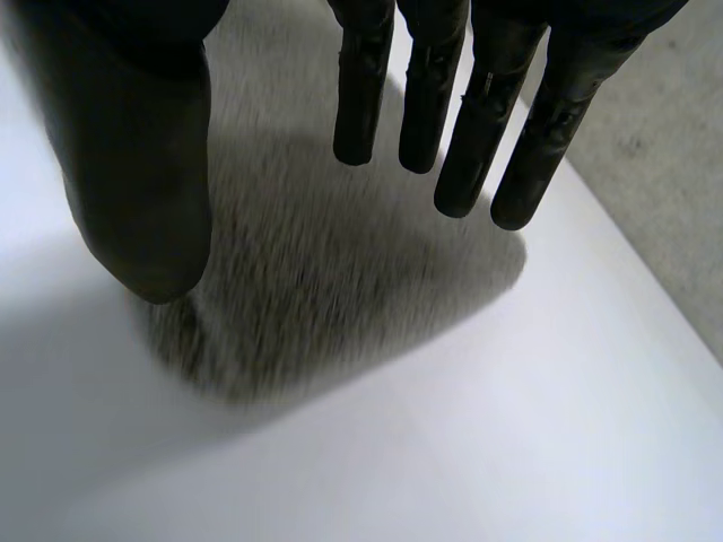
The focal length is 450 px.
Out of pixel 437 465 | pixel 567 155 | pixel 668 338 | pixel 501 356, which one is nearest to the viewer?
pixel 437 465

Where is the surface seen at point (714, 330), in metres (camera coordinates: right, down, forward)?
(0.457, 0.081, 0.564)

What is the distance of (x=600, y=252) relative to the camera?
49.4 centimetres

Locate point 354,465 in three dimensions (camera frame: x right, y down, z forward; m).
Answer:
(-0.001, 0.073, 0.162)

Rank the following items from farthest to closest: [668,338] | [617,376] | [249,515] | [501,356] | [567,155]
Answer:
1. [567,155]
2. [668,338]
3. [617,376]
4. [501,356]
5. [249,515]

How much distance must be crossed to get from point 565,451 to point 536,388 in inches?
1.43

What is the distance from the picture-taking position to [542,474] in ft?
0.74

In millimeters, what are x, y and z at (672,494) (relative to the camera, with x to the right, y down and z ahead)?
(213, 153, 297)

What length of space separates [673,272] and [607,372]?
0.34 meters

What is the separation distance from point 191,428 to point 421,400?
0.10 metres

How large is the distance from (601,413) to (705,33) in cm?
48.9

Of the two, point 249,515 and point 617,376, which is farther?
point 617,376

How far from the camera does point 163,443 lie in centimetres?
13.0

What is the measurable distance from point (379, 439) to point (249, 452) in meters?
0.06

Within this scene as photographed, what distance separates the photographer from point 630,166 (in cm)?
58.3

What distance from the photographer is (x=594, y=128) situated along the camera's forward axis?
60.0cm

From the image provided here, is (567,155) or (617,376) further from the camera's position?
(567,155)

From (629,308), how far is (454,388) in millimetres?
331

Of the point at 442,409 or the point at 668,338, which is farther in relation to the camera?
the point at 668,338

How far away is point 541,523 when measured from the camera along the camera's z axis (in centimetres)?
20.6

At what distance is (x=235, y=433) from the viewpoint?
0.14 m

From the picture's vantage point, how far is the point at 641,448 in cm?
30.4

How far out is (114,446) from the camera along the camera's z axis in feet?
0.41
